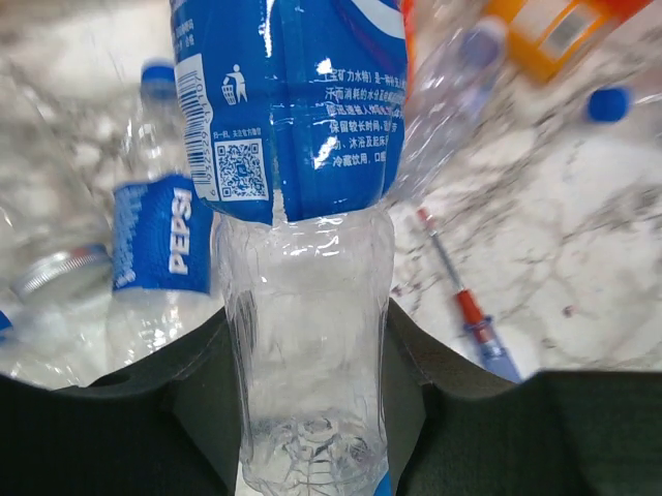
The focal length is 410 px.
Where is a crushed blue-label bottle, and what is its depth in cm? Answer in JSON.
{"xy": [291, 88], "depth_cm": 8.2}
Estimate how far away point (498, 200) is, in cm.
34.8
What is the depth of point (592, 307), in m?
0.347
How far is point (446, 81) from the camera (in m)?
0.352
